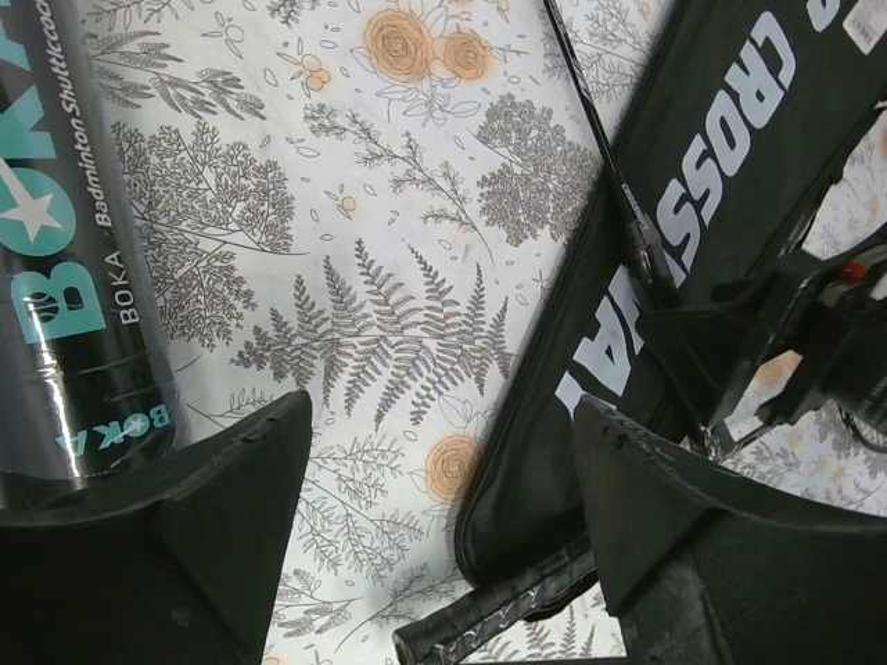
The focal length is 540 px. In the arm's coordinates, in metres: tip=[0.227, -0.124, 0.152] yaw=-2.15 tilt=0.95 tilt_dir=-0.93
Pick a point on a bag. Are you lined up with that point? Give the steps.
Bag: pixel (756, 100)
Where the gripper would land if lowered straight down: (317, 375)
Offset right in the picture ≈ 0.323 m
Offset up in the picture ≈ 0.204 m
Picture right, in the arm's axes = (cos(yaw), sin(yaw)) = (cos(-2.15), sin(-2.15)) = (-0.547, -0.837)
Picture up, in the arm's axes = (-sin(yaw), cos(yaw)) = (0.837, -0.547)
Move = offset right · picture right + offset up · picture up = 0.323 · (-0.547, -0.837) + 0.204 · (0.837, -0.547) = (-0.006, -0.382) m
New position = tip + move = (0.227, -0.124) + (-0.006, -0.382) = (0.221, -0.506) m
Distance to move = √((-0.006)² + (-0.382)²) = 0.382 m
Lined up (within 0.02 m)? 0.382 ≥ 0.02, so no
